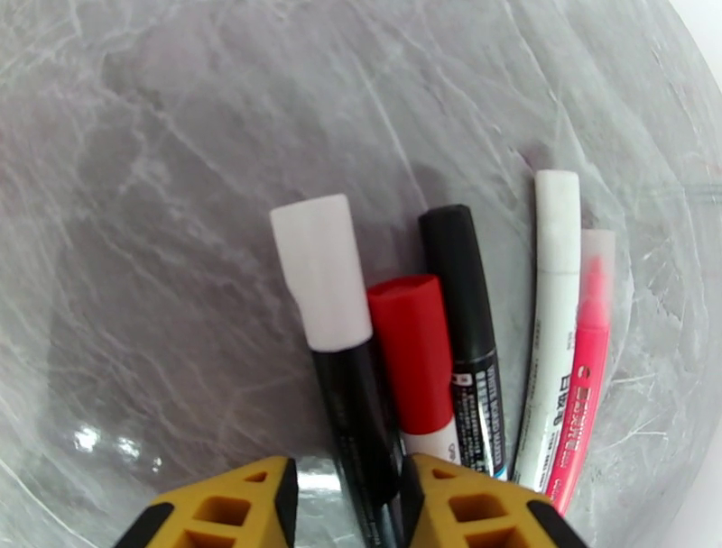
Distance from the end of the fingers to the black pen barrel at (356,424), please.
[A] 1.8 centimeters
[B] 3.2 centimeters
A
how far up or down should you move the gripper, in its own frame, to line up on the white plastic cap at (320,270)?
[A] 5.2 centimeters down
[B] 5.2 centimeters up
B
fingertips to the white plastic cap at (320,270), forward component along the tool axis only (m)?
0.011 meters
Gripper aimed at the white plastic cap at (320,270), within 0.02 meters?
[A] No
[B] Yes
A
